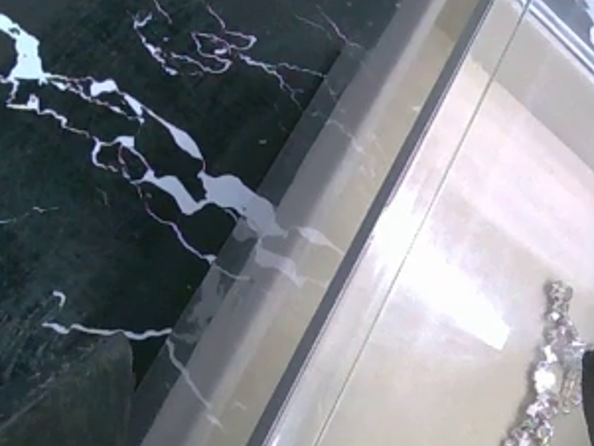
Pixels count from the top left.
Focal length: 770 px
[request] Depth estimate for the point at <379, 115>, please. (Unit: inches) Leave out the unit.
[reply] 7.2
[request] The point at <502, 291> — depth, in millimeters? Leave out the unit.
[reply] 224
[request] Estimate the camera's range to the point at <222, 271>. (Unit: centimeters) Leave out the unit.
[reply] 22.7
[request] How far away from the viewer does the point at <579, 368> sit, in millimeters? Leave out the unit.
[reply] 230
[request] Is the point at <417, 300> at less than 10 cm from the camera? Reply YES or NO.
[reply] NO
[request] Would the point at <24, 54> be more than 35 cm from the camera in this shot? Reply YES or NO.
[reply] NO
